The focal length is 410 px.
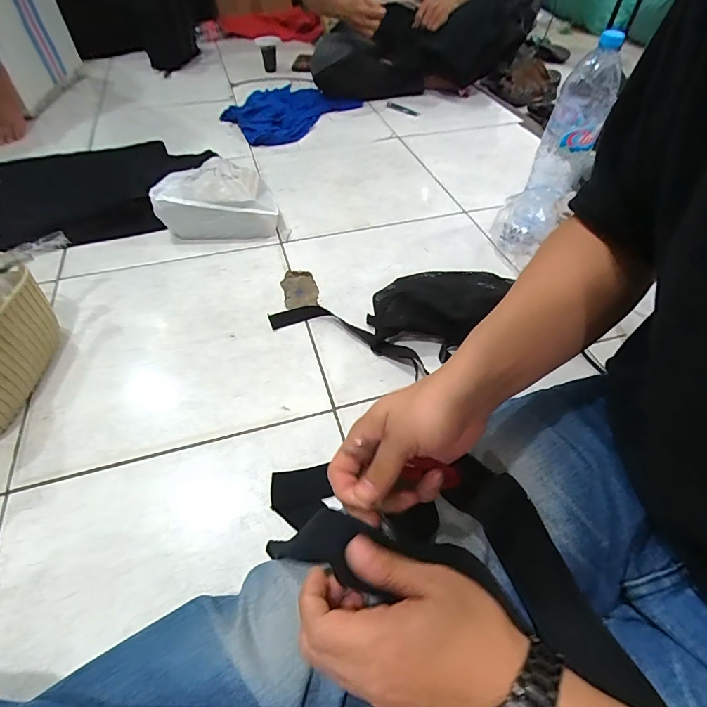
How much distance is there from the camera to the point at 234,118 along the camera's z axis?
3.759 ft

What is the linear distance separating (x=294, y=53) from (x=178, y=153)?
73.2 cm

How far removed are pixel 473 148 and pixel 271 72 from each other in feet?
2.297

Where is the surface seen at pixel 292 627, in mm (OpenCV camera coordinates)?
(-43, 194, 292)

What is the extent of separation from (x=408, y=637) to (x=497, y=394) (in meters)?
0.172

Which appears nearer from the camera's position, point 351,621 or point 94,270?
point 351,621

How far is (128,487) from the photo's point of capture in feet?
1.585

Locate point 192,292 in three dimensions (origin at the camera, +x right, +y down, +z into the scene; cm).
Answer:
(-27.4, -10.4, 70.5)

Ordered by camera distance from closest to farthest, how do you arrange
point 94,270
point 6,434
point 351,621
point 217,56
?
point 351,621
point 6,434
point 94,270
point 217,56

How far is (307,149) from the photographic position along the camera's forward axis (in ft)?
3.455

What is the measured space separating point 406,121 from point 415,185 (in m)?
0.333

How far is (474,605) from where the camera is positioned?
0.241 metres

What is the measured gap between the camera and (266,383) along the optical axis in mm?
579

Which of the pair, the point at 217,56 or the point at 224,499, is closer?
the point at 224,499

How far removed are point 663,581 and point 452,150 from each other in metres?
1.060

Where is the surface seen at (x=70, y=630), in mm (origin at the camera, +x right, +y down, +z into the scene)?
(-269, 263, 393)

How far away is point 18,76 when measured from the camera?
122.6 centimetres

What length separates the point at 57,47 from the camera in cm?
135.7

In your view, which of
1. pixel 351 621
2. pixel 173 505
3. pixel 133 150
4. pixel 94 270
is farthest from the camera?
pixel 133 150

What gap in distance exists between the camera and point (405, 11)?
1229 millimetres

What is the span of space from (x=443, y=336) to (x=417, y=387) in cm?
33.1

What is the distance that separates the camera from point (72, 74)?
1.412 m
